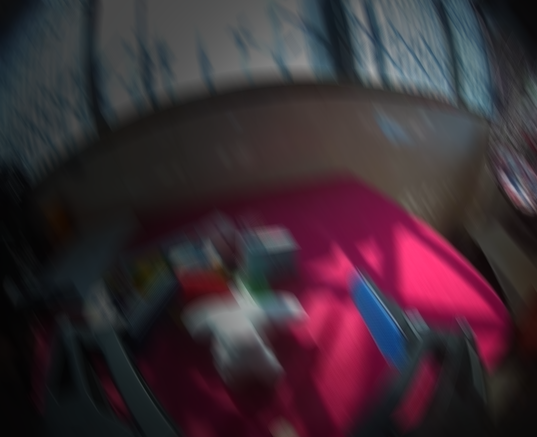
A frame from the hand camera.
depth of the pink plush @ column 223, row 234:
330 millimeters
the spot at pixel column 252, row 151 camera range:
523 millimeters
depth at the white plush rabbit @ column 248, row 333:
159 millimeters
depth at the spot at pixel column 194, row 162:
506 millimeters
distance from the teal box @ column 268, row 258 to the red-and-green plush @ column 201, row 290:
96 millimeters
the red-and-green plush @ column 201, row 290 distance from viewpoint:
225 millimeters
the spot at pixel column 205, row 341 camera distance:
213 millimeters
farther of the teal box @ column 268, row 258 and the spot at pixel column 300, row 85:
the spot at pixel column 300, row 85
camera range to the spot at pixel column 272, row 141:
521 millimeters
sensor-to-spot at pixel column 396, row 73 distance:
655 millimeters
